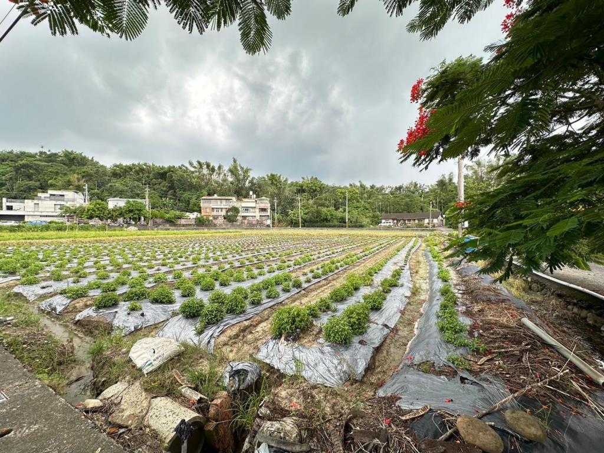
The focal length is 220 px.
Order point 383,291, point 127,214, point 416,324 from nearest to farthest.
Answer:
point 416,324 < point 383,291 < point 127,214

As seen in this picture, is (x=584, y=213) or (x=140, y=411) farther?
(x=140, y=411)

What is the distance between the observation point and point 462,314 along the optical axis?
5242 millimetres

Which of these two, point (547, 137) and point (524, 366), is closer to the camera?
point (547, 137)

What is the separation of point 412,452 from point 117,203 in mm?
69368

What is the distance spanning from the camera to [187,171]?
2741 inches

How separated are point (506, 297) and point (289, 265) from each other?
8.38 meters

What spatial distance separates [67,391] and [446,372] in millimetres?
5600

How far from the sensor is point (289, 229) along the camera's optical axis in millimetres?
49719

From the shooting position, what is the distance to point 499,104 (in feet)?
4.64

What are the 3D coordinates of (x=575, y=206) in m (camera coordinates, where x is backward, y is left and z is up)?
(-1.36, -1.69, 0.12)

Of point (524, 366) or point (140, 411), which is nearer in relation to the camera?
point (140, 411)

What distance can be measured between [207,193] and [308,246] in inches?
2116

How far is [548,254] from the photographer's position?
109 centimetres

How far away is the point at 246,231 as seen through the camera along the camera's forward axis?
4072 centimetres

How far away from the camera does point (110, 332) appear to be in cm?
484

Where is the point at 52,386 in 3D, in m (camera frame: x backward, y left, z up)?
(-3.07, 3.48, -2.23)

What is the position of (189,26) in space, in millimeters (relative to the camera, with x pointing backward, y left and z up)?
(-1393, 711, 1267)

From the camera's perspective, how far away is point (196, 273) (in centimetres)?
948

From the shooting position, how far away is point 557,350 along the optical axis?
328 cm

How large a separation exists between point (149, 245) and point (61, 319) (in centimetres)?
1656

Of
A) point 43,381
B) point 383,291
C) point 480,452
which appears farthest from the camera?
point 383,291

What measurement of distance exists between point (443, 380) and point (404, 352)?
132cm
